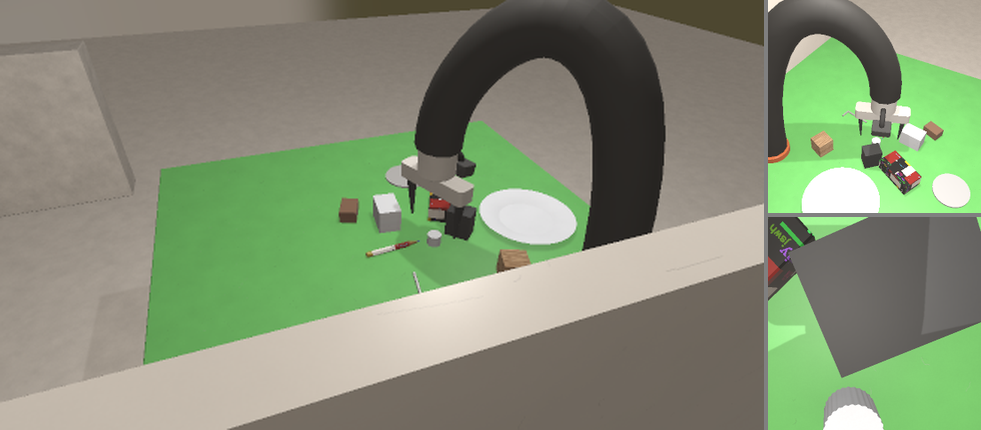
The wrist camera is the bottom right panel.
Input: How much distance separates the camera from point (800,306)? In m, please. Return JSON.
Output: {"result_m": 0.121}
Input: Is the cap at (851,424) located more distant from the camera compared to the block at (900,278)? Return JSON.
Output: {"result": true}
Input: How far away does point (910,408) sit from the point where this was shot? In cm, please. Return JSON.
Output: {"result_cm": 13.7}
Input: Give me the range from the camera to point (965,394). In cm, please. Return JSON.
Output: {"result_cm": 14.0}
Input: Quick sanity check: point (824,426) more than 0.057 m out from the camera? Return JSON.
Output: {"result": true}
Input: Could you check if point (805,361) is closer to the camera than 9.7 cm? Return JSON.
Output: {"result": false}
